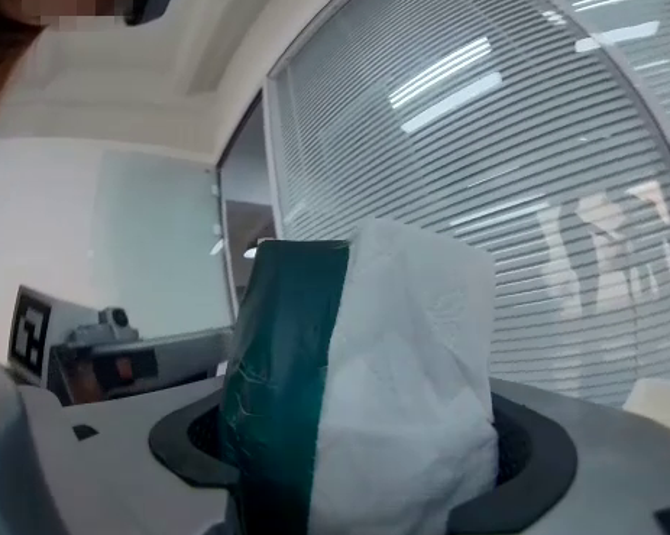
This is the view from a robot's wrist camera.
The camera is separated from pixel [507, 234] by 33.7 centimetres.
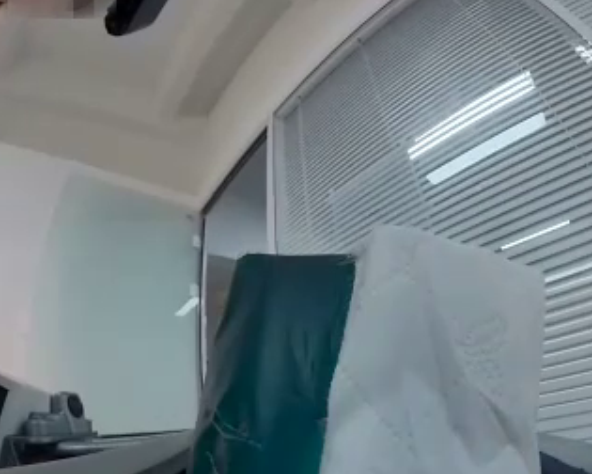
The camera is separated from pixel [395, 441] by 5.2 centimetres.
